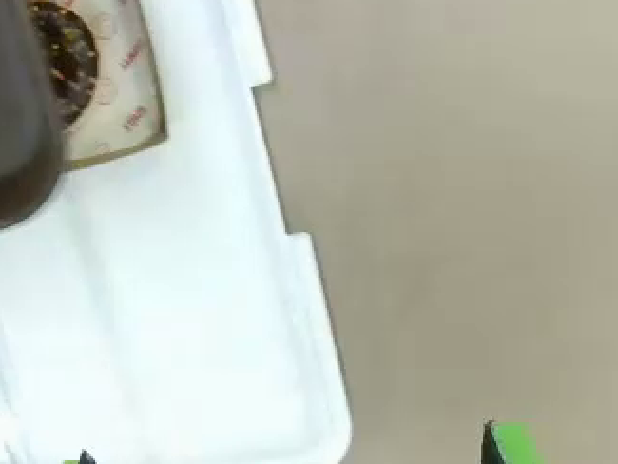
- depth of pixel (130, 284)
Report lengths in centimeters. Roughly is fine. Format: JSON
- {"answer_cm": 48}
- Any idea how far pixel (449, 113) is from pixel (303, 455)? Report lengths in centimeters. Roughly is fine. Format: JSON
- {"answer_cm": 26}
- What's the distance from my viewpoint to pixel (227, 154)? Report lengths in centimeters. Roughly is fine. Format: JSON
- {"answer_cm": 45}
- I'd like the distance from the camera to pixel (426, 364). Report lengths in centimeters. Roughly is fine. Format: JSON
- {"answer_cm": 48}
- What's the distance to pixel (544, 432) from the camera position? Report lengths in centimeters. Roughly is fine. Format: JSON
- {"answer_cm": 49}
